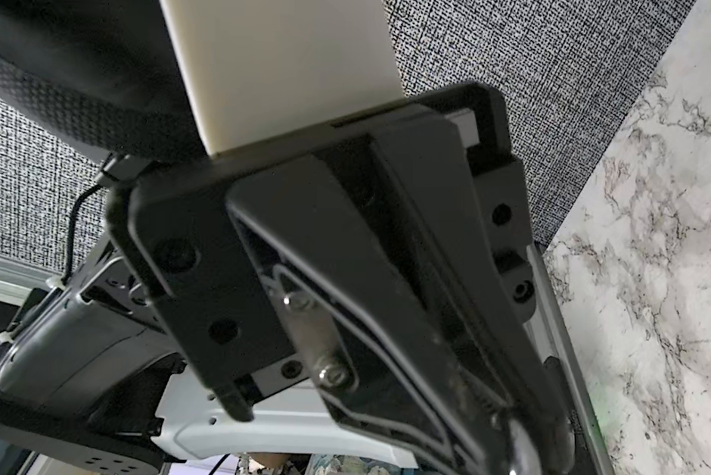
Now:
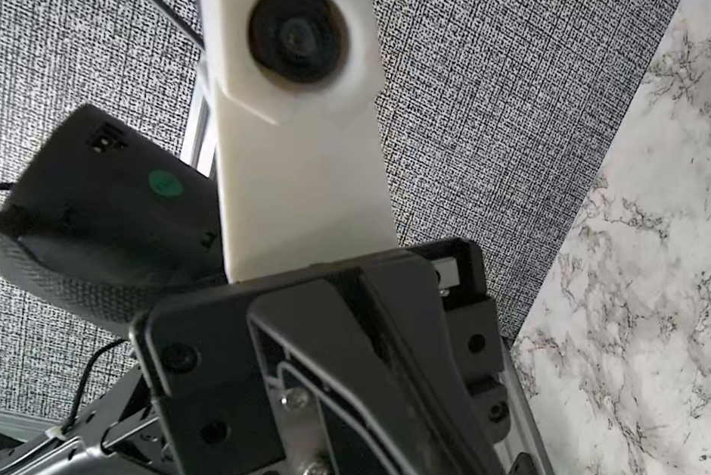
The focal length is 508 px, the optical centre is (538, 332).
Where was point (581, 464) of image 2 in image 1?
[613, 372]
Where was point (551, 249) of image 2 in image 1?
[594, 152]
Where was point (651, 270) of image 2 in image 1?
[709, 179]
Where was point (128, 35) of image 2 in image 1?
out of view
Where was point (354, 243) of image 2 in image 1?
moved
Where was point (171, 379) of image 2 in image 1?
moved
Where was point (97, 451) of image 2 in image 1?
moved
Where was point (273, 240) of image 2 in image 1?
moved
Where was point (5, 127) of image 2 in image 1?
out of view
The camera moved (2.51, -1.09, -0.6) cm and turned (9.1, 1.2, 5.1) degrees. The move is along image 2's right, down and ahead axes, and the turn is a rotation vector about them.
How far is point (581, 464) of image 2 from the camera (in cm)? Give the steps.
Match in image 1: (613, 372)
Lens distortion: small, but non-square pixels can throw off triangulation
Depth by eye ≈ 45.4 cm
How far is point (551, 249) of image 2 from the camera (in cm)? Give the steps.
Match in image 1: (594, 152)
Lens distortion: small, but non-square pixels can throw off triangulation
Depth by eye ≈ 68.6 cm
